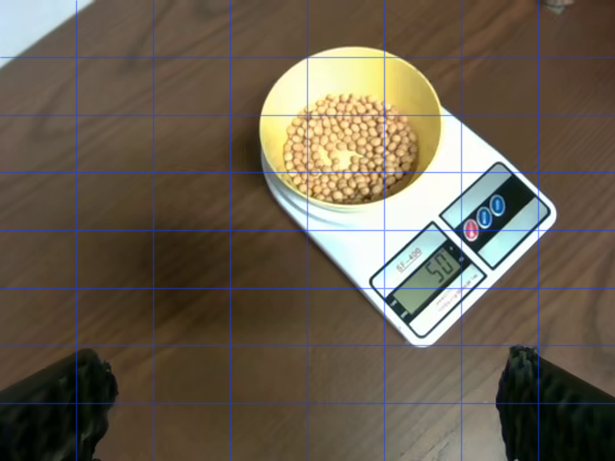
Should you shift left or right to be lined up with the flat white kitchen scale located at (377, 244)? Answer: Right
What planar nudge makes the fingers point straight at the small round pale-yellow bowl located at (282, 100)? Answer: Left 1.9 centimeters / up 2.5 centimeters
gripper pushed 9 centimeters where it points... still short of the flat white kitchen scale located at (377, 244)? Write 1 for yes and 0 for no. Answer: 1
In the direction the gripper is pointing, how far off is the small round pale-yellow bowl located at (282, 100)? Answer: ~23.8 centimeters
